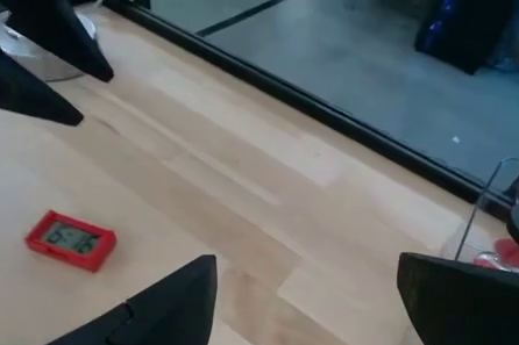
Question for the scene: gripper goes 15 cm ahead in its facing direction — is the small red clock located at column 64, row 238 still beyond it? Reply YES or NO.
YES

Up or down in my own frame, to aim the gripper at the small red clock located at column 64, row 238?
down

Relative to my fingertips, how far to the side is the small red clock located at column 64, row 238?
left: 19.0 cm

